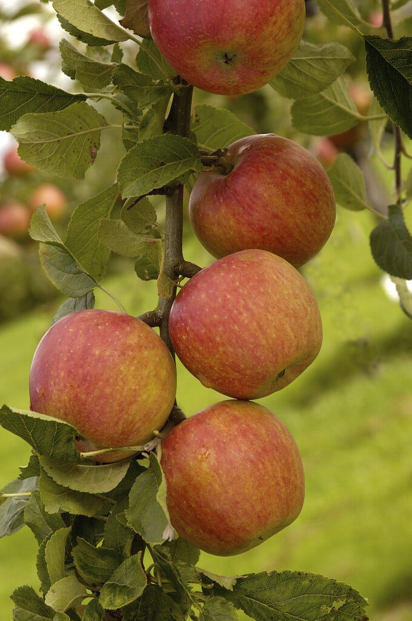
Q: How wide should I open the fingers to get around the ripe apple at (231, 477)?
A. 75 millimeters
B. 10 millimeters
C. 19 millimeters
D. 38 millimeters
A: A. 75 millimeters
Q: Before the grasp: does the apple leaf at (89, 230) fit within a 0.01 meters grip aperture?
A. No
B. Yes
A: A. No
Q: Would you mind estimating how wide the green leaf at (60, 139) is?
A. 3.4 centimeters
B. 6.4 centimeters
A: A. 3.4 centimeters
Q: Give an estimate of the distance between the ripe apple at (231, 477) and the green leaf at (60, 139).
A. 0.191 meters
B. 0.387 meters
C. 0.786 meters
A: A. 0.191 meters
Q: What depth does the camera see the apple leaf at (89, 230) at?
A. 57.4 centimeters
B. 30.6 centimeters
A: A. 57.4 centimeters
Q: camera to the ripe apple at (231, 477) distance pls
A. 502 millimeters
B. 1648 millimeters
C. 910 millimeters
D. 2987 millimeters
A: A. 502 millimeters
